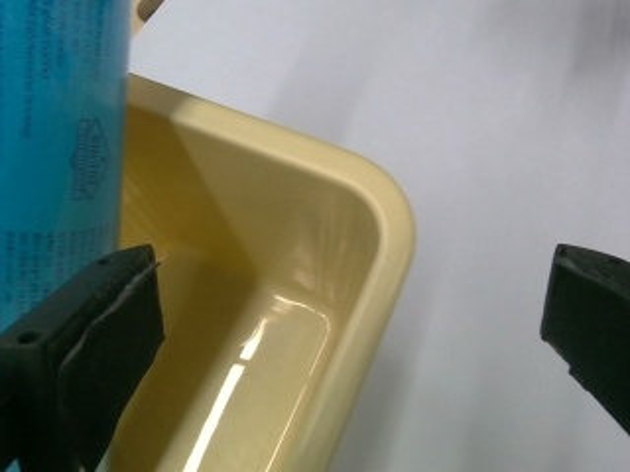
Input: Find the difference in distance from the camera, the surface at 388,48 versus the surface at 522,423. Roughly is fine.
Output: Approximately 113 mm.
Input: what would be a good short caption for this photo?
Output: gripper over a yellow plastic bin
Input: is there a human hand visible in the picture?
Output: no, there's no human hand in view.
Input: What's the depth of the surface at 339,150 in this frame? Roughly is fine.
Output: Roughly 149 mm from the viewpoint.
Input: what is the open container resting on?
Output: it's resting on a pale, whitish surface.
